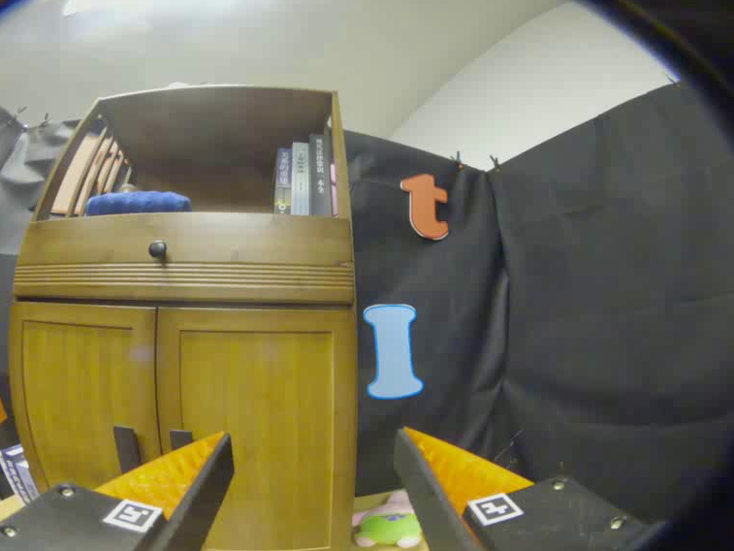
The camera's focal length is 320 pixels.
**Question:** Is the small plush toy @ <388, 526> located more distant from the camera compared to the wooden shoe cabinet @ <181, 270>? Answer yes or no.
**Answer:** yes

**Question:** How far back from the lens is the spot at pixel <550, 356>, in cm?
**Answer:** 87.7 cm

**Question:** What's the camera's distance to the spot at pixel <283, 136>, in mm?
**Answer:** 768 mm

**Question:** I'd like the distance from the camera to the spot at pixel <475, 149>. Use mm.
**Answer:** 1532 mm

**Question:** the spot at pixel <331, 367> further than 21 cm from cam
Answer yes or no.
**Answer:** yes

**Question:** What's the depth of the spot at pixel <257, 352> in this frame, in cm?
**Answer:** 37.5 cm

